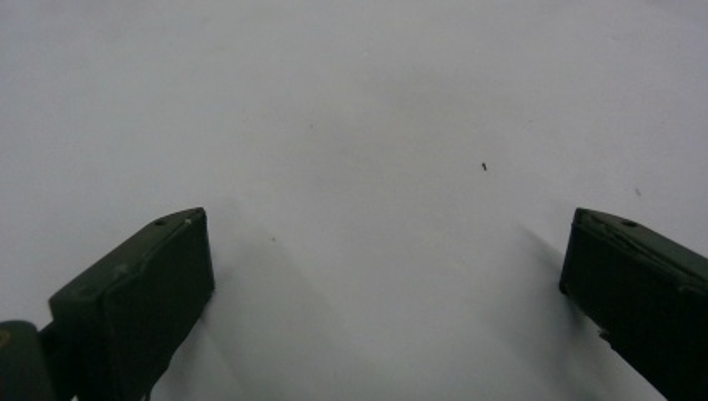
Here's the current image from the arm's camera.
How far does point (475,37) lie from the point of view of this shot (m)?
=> 0.138
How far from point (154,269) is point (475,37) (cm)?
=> 13.2
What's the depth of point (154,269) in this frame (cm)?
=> 6.5
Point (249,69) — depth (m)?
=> 0.132
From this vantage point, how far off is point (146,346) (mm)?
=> 63
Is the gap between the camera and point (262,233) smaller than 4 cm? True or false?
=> False.
